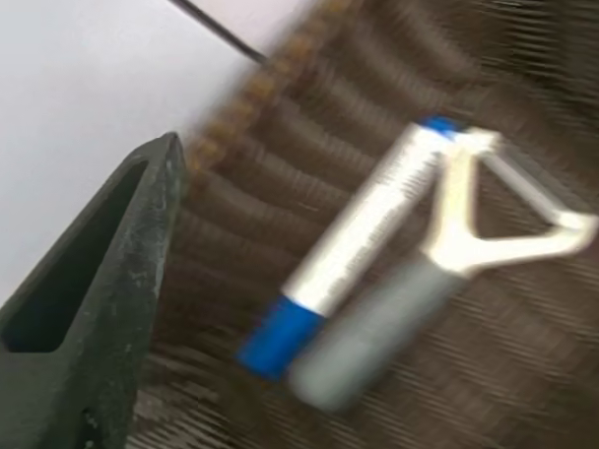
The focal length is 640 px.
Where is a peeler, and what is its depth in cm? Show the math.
Position in the image: (358, 346)
Edge pixels: (339, 410), (538, 169)
Size in the image = √((538 − 339)² + (410 − 169)²) = 313 px
Real size ≈ 14.0 cm
Depth = focal length × real size ÷ size in the image = 640 × 14.0 ÷ 313 = 28.6 cm
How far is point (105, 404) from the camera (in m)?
0.083
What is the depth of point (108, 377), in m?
0.084
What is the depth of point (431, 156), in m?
0.304
